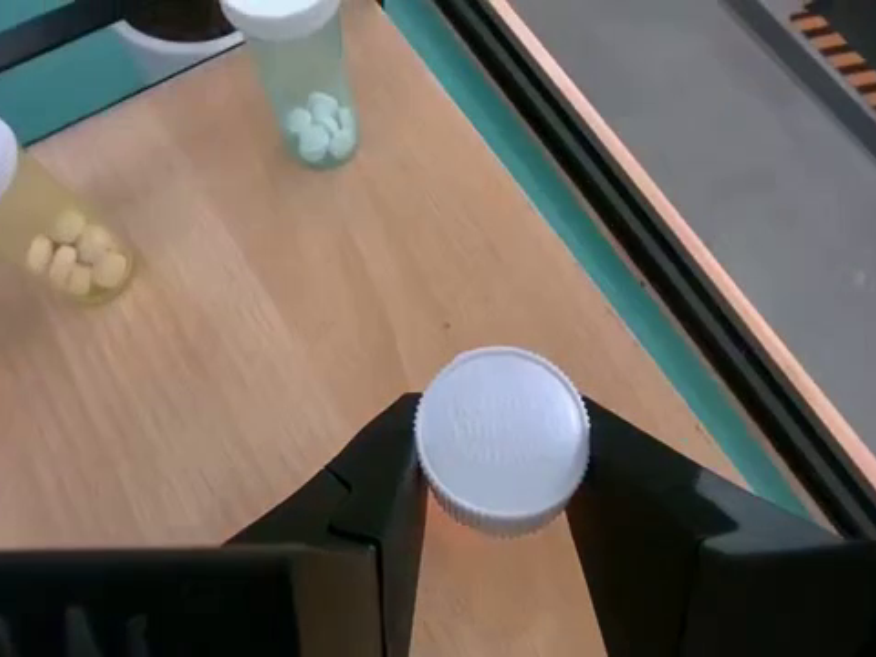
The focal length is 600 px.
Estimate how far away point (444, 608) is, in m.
0.145
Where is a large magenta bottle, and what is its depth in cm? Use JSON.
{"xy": [502, 440], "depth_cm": 7.8}
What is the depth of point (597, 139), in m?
0.350
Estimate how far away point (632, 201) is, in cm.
33.4
